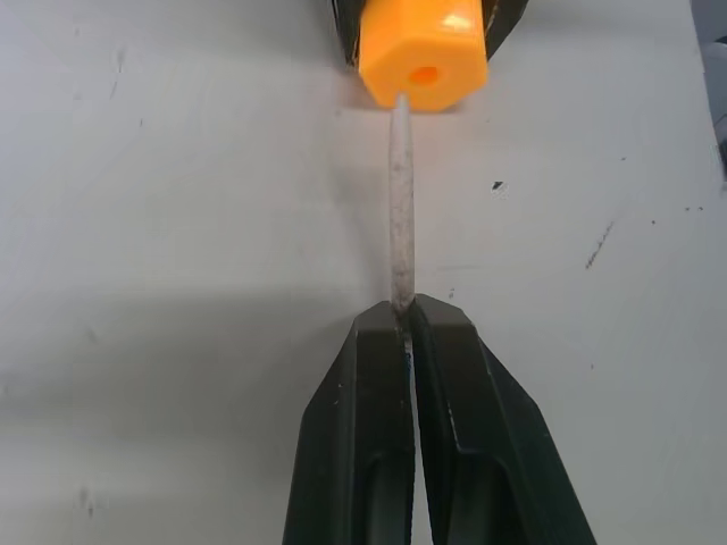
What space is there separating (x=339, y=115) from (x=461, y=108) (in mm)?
33

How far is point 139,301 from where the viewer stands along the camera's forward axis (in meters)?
0.099

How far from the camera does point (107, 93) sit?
0.356 ft

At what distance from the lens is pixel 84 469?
0.295ft

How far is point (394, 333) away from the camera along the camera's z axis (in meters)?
0.076

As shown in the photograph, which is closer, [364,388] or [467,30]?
[364,388]

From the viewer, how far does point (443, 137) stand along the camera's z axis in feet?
0.383

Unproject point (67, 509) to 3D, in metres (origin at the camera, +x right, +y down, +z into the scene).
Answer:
(-0.059, 0.048, 0.088)

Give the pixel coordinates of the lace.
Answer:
(400, 189)

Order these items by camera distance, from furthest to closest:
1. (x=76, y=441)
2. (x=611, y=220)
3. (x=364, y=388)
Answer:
(x=611, y=220) → (x=76, y=441) → (x=364, y=388)

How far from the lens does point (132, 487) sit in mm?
90

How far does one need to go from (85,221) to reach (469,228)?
90 millimetres

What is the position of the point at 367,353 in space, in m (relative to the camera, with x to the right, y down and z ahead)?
(0.001, 0.013, 0.071)

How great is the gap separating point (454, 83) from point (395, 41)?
1.8 centimetres

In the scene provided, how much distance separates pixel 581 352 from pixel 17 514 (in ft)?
0.417

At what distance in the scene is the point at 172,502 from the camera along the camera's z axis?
0.089 m

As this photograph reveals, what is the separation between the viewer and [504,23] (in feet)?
0.338

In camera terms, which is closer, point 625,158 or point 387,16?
point 387,16
